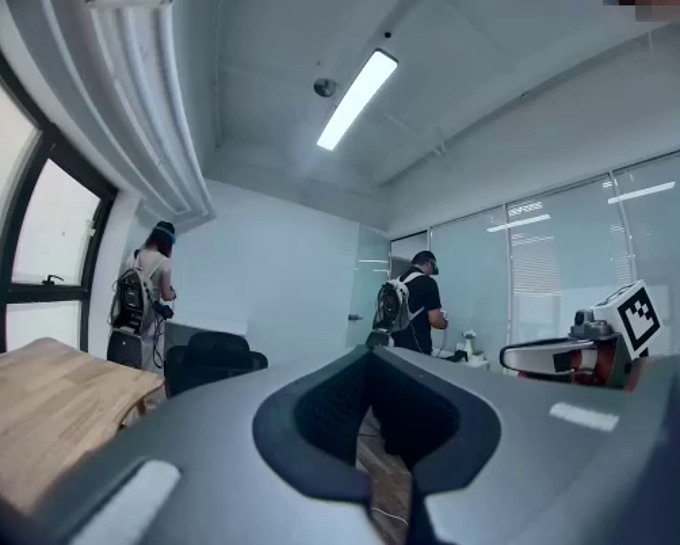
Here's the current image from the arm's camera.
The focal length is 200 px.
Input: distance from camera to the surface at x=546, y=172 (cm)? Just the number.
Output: 123.2
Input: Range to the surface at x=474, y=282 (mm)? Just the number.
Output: 1964
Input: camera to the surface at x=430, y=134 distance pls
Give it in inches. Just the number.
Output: 84.6
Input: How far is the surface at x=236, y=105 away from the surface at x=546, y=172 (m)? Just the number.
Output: 3.502
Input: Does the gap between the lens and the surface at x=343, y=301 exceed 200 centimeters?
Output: Yes
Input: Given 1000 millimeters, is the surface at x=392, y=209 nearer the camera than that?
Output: No
